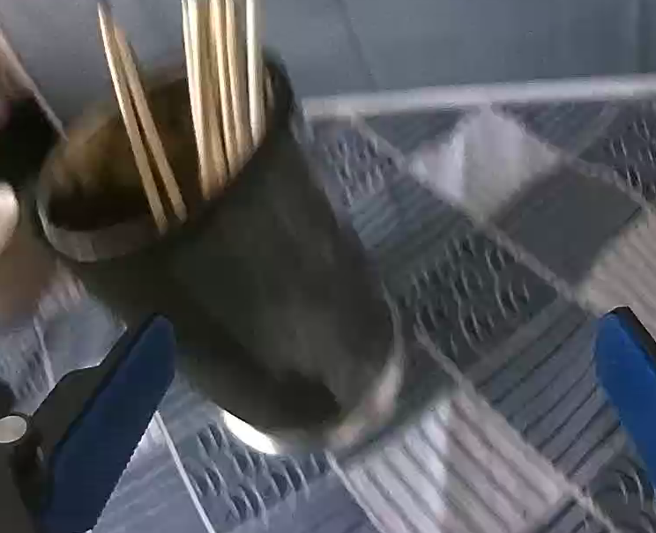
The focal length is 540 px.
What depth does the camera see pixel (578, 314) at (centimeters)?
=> 25.5
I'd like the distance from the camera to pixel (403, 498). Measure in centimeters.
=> 23.4
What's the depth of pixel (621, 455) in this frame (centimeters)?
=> 20.7
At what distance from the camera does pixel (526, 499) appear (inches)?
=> 8.4
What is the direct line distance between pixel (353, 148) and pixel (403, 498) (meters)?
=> 0.250
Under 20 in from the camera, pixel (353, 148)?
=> Yes
